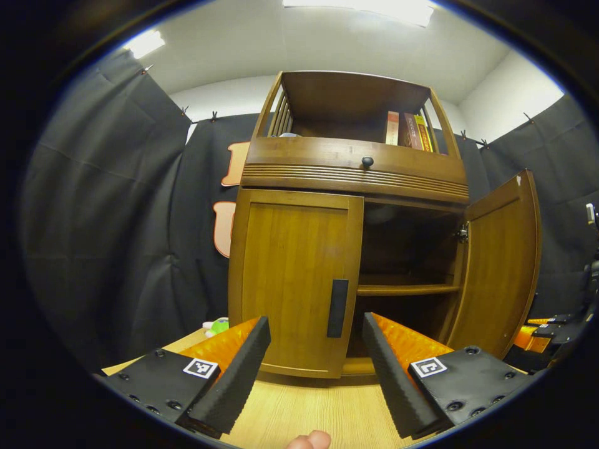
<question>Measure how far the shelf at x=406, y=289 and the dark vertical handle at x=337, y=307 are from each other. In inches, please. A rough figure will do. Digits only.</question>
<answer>7</answer>
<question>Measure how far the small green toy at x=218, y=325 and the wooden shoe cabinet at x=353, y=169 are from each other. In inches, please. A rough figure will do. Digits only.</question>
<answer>30</answer>
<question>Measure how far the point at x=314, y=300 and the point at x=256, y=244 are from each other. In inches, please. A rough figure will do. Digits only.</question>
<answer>7</answer>
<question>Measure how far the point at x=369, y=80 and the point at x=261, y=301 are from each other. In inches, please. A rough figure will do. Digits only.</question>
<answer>36</answer>
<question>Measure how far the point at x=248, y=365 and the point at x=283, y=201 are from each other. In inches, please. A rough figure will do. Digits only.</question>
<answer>15</answer>
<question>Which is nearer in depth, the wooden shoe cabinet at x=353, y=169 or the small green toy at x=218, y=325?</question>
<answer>wooden shoe cabinet</answer>
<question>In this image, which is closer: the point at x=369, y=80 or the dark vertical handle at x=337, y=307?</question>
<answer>dark vertical handle at x=337, y=307</answer>
